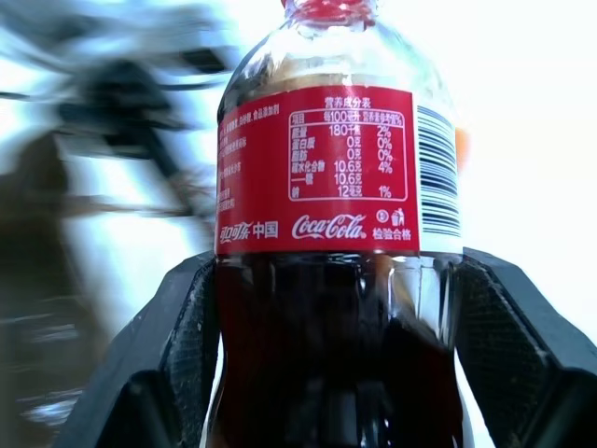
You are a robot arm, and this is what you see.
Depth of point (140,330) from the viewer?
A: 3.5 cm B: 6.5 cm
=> B
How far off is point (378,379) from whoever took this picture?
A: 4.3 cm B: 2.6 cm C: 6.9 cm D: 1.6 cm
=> C
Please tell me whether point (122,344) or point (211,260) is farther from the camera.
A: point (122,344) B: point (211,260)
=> B
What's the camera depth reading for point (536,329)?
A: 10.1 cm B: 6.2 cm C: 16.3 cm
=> B
